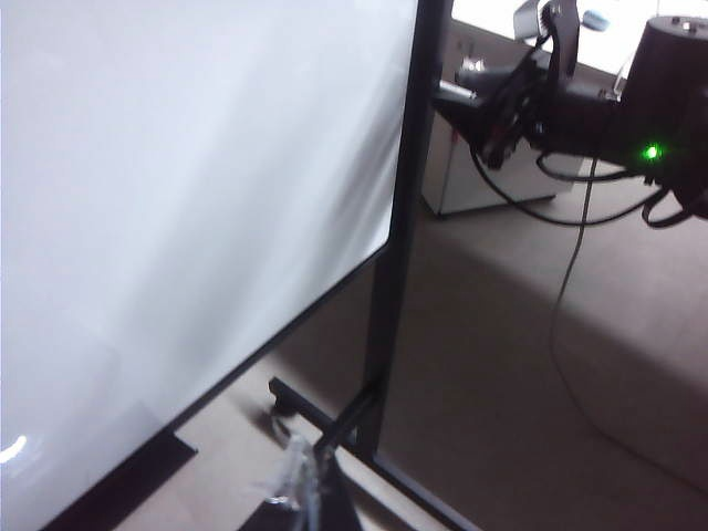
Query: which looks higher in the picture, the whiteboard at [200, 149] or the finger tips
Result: The whiteboard at [200, 149] is higher in the picture.
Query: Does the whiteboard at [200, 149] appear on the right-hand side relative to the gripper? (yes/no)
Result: No.
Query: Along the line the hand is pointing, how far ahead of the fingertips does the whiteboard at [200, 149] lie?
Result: Close to 9.5 in.
